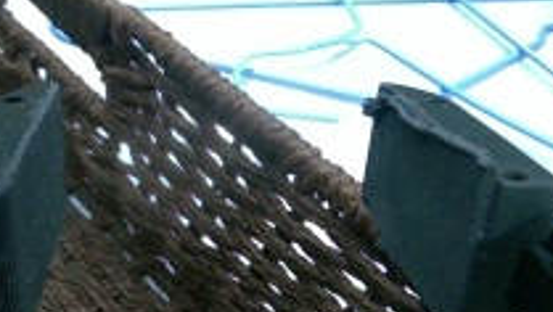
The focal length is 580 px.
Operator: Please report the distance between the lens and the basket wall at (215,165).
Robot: 7.0 in from the camera.
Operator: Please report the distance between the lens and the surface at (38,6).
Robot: 8.2 in from the camera.
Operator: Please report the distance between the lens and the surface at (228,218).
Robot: 7.2 in from the camera.
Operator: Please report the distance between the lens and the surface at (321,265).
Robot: 6.4 in from the camera.
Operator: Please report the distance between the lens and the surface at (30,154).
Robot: 3.4 in from the camera.
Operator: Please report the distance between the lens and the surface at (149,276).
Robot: 9.4 in from the camera.
